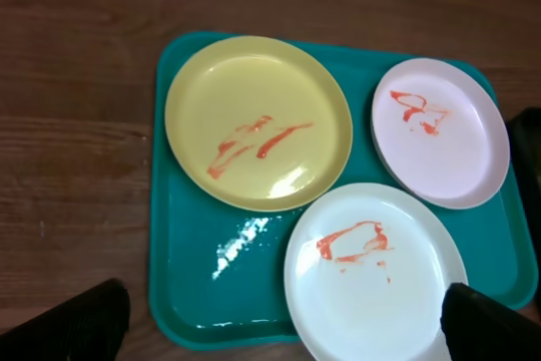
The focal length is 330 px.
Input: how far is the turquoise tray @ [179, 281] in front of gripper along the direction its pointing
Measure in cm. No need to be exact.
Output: 14
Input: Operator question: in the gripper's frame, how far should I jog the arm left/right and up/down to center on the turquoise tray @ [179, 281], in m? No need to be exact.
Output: left 0.09; down 0.13
